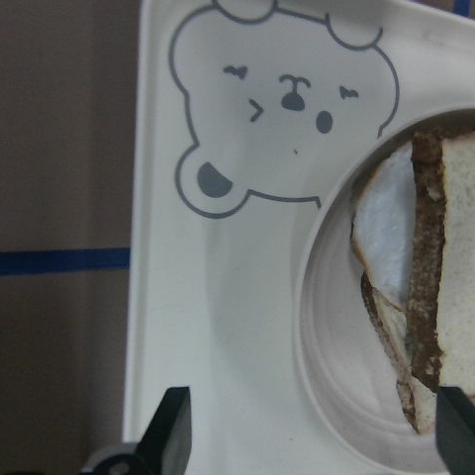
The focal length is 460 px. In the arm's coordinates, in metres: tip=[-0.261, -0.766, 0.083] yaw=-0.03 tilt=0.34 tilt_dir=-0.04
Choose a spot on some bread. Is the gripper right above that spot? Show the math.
Bread: at (473, 319)
Spot straight below the gripper: (248, 335)
Offset right in the image: about 0.103 m
Offset up in the image: about 0.009 m
Image right, in the arm's axes = (cos(yaw), sin(yaw)) = (cos(-0.03), sin(-0.03)) = (1.000, -0.030)
Image up, in the arm's axes = (-sin(yaw), cos(yaw)) = (0.030, 1.000)
Move = offset right * image right + offset up * image up = 0.103 * (1.000, -0.030) + 0.009 * (0.030, 1.000) = (0.103, 0.006) m
New position = tip + move = (-0.261, -0.766) + (0.103, 0.006) = (-0.158, -0.760) m
Distance to move = sqrt(0.103^2 + 0.006^2) = 0.103 m
Lined up (within 0.02 m)? 0.103 >= 0.02, so no
